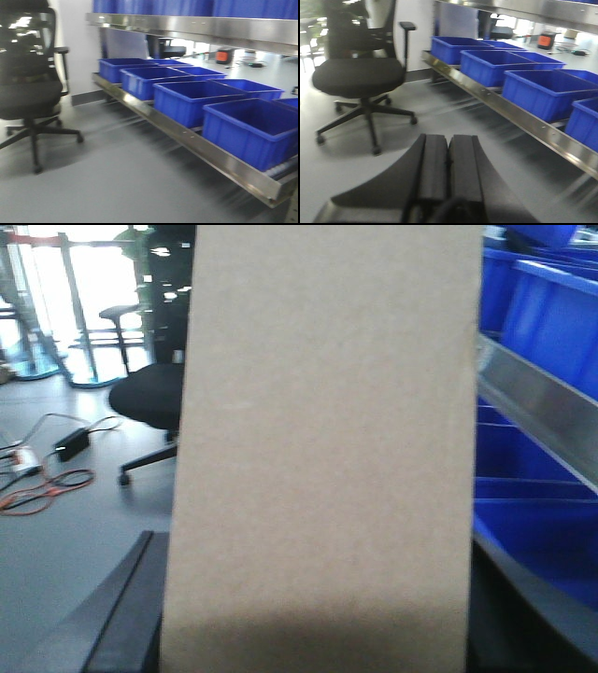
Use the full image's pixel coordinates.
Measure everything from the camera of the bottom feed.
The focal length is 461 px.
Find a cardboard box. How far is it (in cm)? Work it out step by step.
Position in the image: (328, 439)
Edge pixels: (179, 443), (473, 454)
Apparent size = sqrt((473 - 179)^2 + (454 - 443)^2) = 294 px
True size ≈ 4.8 cm
Distance = focal length * true size / apparent size = 461 * 4.8 / 294 = 7.5 cm
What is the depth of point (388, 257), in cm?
7.5
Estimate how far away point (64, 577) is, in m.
1.34
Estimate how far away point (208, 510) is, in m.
0.07
